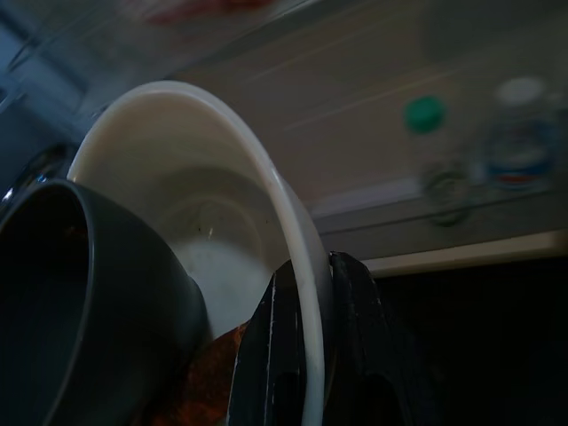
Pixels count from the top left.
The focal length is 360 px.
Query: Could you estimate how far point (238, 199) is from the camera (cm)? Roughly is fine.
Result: Point (238, 199) sits about 14 cm away.
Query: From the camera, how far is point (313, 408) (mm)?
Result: Its depth is about 66 mm.
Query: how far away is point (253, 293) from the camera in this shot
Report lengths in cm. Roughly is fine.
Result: 13 cm from the camera.
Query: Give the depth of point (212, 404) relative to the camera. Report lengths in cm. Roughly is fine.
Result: It's about 11 cm away.
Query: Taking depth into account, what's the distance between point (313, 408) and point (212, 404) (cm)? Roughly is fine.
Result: Straight line: 6 cm.
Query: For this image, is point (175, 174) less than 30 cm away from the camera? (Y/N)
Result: Y
